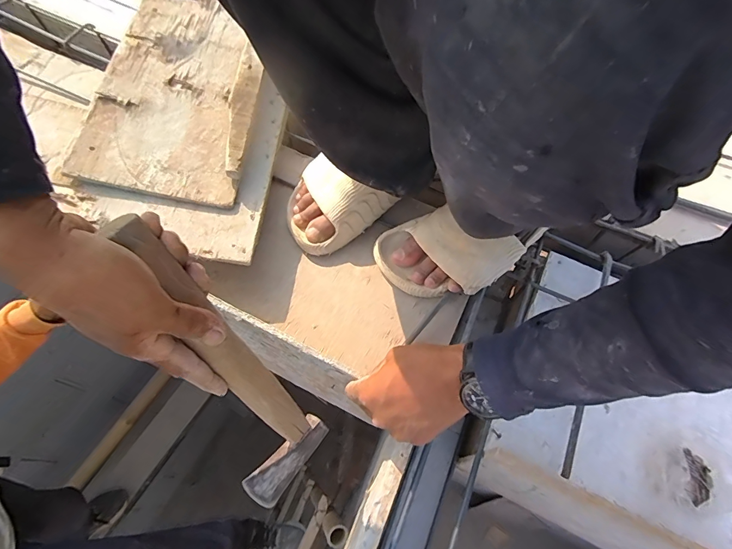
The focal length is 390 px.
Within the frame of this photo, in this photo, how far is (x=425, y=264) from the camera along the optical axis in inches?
20.03

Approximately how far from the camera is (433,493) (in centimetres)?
49.1

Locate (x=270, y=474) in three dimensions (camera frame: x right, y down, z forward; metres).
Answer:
(-0.098, 0.204, 0.400)

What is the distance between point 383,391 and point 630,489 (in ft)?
1.008

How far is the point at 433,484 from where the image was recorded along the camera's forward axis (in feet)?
1.637

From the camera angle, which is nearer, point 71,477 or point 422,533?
point 422,533

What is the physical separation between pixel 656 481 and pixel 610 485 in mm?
52

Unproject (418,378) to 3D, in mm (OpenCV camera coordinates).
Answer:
(45, 90, 340)

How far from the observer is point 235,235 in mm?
489

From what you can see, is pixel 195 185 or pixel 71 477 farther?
pixel 71 477

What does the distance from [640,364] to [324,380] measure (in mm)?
333

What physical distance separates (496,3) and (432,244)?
38.5cm

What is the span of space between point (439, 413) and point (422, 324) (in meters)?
0.165

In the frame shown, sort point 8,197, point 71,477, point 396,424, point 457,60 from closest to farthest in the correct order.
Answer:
1. point 457,60
2. point 8,197
3. point 396,424
4. point 71,477

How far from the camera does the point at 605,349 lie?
259 millimetres

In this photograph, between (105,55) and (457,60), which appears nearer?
(457,60)

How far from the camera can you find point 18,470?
147.4cm

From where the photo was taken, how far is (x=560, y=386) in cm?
28.3

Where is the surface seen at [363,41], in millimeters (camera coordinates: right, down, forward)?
(-2, -192, 321)

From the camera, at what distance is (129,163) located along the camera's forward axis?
19.25 inches

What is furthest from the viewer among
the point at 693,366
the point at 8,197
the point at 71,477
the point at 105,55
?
the point at 71,477

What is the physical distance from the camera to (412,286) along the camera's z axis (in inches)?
20.19

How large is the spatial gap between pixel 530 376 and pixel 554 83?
22.2 cm
